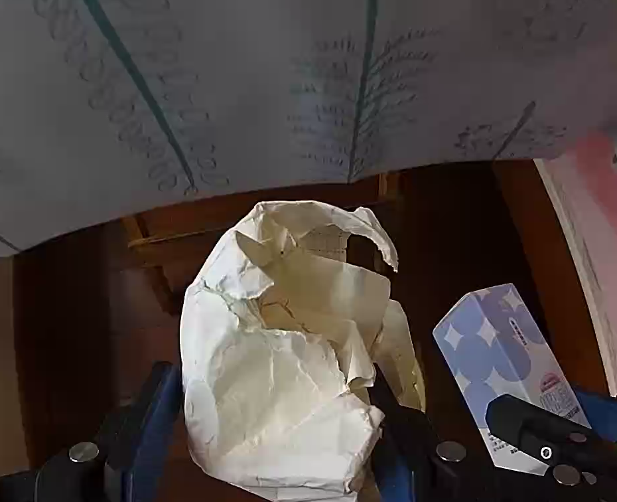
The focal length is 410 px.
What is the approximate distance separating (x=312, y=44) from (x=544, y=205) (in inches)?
21.18

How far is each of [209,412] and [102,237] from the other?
2.441 feet

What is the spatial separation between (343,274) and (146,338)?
64.7 centimetres

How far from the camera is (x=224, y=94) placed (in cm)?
14.9

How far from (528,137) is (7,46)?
10.55 inches

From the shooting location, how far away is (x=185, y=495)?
0.577m

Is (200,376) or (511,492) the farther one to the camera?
(200,376)

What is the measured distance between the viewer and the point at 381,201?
0.590 meters

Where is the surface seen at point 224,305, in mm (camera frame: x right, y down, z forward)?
(-18, 12, 88)

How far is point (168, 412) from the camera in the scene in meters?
0.094

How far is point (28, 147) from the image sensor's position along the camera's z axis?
0.136m

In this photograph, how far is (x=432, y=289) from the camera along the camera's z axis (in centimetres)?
72.5

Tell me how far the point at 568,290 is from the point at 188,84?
0.586 m

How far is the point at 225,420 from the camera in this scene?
0.081 m

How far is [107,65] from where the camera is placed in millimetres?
117

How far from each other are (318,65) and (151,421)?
132 millimetres

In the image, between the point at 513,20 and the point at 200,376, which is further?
the point at 513,20

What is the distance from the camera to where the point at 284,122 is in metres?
0.174

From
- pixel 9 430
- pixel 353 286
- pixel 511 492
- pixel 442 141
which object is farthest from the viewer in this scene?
pixel 9 430

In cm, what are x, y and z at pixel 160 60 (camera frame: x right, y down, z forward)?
(-4.9, -6.6, 12.3)

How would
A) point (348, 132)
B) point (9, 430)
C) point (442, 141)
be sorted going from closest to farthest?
1. point (348, 132)
2. point (442, 141)
3. point (9, 430)

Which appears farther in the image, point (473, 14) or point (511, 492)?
point (473, 14)

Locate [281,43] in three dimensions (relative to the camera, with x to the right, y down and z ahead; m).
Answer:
(-0.008, -0.073, 0.131)
